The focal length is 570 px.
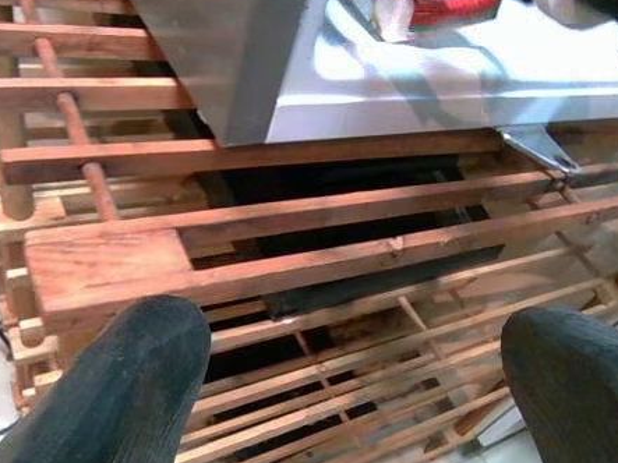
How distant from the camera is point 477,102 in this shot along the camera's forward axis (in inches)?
11.66

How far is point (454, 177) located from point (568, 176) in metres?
0.065

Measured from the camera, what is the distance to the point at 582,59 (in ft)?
1.140

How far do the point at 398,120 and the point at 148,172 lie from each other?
120 millimetres

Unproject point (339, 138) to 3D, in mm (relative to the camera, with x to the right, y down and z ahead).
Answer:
(15, -45, 277)

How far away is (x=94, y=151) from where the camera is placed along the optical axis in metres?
0.216

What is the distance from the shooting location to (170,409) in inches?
3.23

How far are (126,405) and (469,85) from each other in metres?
0.262

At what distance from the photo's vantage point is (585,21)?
18.1 cm

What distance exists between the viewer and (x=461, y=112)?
294 mm

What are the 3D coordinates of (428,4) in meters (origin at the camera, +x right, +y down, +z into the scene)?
(0.056, -0.105, 0.268)

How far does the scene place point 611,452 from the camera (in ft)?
0.223

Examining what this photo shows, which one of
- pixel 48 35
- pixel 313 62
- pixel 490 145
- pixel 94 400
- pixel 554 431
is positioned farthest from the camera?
pixel 490 145

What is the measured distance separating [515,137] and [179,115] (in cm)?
19.1

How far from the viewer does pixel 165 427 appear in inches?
3.11

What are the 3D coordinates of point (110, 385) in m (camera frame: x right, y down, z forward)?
(-0.024, 0.019, 0.066)

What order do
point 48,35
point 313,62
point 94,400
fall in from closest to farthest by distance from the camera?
point 94,400 < point 313,62 < point 48,35

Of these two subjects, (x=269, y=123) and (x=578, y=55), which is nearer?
(x=269, y=123)

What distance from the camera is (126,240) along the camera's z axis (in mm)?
185

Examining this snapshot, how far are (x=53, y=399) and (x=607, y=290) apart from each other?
629 millimetres

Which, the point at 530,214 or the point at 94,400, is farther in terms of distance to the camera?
the point at 530,214

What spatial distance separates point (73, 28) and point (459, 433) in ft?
2.451
